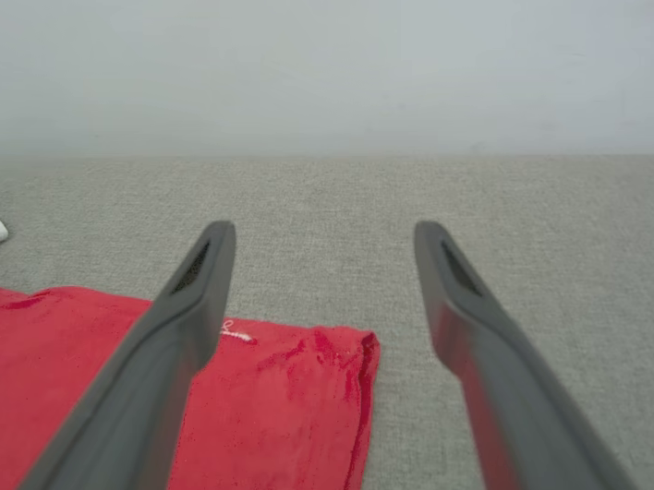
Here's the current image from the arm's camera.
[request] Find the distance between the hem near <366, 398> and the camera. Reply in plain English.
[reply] Looks like 0.209m.
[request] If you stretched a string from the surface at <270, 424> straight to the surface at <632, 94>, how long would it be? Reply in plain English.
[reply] They're about 0.492m apart.
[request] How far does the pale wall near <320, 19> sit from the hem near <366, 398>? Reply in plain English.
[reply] I'd say 0.381m.
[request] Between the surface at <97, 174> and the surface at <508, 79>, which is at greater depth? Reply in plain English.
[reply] The farther one is the surface at <508, 79>.
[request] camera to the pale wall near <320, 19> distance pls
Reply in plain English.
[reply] 0.443m from the camera.
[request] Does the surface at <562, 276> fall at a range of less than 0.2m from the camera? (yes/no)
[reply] no
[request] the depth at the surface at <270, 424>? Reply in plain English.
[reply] About 0.203m.
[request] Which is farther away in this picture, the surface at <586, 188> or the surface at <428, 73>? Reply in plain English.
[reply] The surface at <428, 73> is farther.
